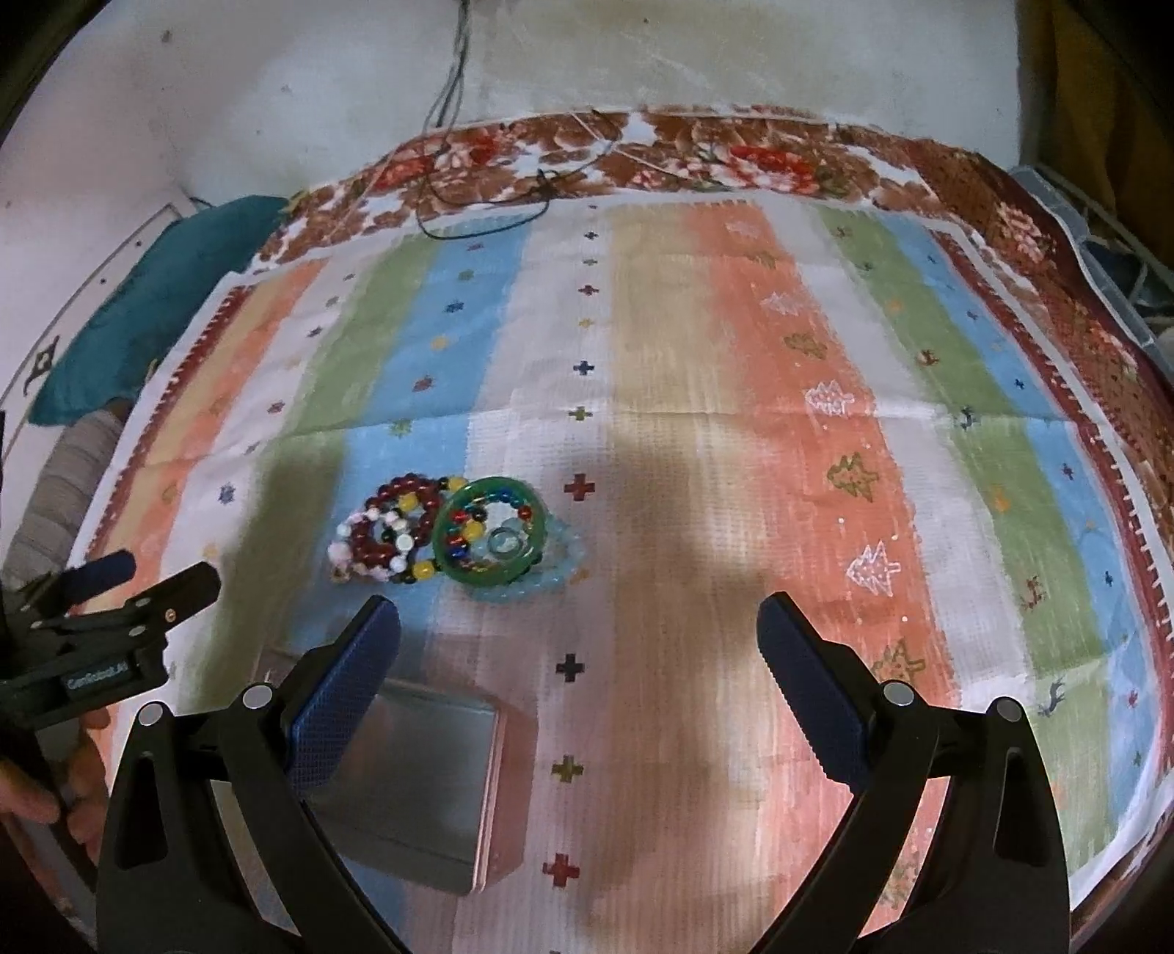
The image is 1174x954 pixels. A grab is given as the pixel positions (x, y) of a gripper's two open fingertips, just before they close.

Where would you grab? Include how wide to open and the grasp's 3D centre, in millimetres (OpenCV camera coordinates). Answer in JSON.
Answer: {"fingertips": [[431, 572], [549, 496]], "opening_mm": 90, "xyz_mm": [-60, 34, 278]}

